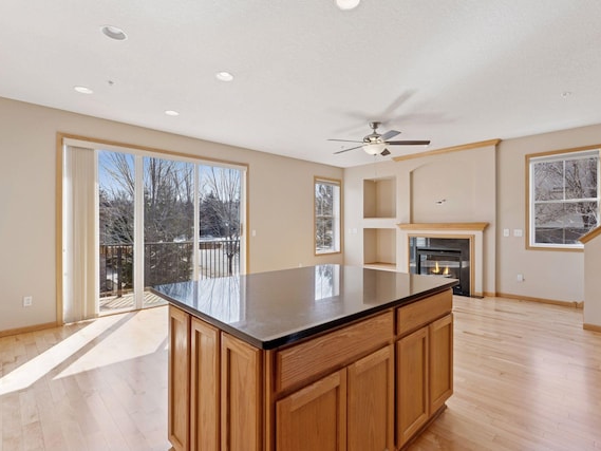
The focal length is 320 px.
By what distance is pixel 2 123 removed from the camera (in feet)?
12.4

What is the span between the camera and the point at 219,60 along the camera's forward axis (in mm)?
2827

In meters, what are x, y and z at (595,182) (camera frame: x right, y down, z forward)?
(4.35, -0.64, 4.50)

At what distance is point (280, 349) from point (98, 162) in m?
4.50

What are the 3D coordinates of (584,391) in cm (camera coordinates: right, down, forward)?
(214, 125, 230)

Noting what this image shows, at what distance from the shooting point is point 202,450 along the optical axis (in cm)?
145

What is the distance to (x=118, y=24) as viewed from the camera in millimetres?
2356

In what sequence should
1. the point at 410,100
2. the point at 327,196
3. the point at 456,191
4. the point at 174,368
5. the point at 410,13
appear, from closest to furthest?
1. the point at 174,368
2. the point at 410,13
3. the point at 410,100
4. the point at 456,191
5. the point at 327,196

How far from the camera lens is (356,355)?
4.57 feet

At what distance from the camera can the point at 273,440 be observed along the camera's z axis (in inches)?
43.4

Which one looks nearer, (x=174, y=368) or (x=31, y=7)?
(x=174, y=368)

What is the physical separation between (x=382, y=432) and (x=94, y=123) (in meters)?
4.86

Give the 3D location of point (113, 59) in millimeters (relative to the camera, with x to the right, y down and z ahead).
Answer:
(-1619, -1442, 2850)

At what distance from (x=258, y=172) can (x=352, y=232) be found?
2.90 metres

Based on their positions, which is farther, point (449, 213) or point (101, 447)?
point (449, 213)

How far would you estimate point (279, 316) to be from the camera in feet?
4.32

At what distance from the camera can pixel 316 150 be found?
6.11 m

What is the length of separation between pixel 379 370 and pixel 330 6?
2230mm

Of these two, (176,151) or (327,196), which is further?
(327,196)

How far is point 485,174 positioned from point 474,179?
0.20 metres

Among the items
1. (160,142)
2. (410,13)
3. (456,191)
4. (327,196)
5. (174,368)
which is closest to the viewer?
(174,368)

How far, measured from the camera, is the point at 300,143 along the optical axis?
5576 mm

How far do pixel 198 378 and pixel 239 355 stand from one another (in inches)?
17.4
